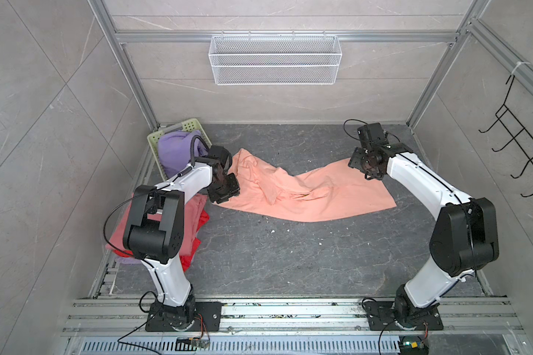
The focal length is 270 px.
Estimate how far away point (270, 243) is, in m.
0.889
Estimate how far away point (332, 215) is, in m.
0.953
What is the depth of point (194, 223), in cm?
87.0
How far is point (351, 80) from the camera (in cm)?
109.2
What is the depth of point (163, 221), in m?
0.498
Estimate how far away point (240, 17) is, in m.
0.891
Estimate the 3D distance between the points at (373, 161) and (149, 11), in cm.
83.2
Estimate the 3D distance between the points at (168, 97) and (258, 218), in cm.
65.2
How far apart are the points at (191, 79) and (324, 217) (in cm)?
73.2
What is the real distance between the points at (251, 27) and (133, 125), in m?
0.608
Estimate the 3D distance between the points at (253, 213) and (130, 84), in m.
0.693
